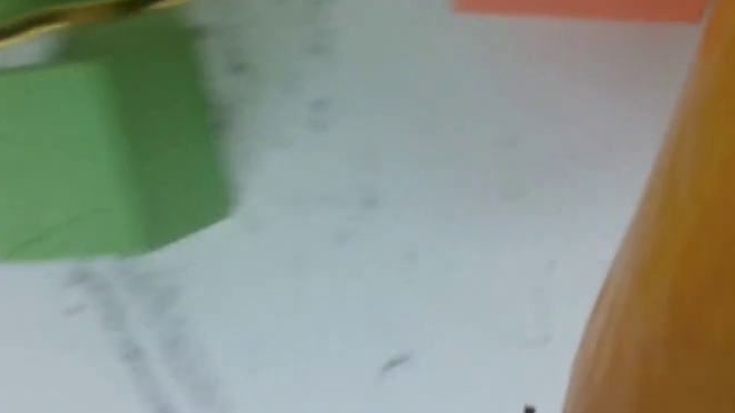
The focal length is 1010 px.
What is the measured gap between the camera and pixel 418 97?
189 mm

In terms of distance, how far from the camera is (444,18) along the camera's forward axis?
0.601 ft

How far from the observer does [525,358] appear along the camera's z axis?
0.645ft

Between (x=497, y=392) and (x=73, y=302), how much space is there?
0.324 feet

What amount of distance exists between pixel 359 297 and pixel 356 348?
1.2 centimetres

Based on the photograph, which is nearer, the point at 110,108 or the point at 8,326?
the point at 110,108

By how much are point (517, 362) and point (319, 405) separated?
46 mm

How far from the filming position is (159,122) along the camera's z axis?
7.41 inches

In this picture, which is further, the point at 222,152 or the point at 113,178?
the point at 222,152

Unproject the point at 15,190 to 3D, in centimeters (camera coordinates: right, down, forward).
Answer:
(-6.3, -0.3, 18.8)

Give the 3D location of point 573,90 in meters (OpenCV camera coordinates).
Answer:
(0.036, -0.021, 0.179)

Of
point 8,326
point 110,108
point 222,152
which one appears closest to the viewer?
point 110,108

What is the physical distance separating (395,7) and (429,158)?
0.093 feet

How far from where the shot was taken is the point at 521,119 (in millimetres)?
183

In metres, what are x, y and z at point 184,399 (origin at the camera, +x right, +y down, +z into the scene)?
(-0.041, 0.043, 0.229)

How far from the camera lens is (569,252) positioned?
0.187 meters

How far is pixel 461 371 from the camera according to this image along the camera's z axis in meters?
0.202

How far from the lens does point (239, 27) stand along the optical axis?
19.8 centimetres

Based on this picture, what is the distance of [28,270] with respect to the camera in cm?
23.4

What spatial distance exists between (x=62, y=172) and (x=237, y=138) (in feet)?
0.122

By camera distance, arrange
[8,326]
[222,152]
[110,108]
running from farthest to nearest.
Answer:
[8,326], [222,152], [110,108]

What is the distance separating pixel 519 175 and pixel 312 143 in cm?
4.2

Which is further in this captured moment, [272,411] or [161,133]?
[272,411]
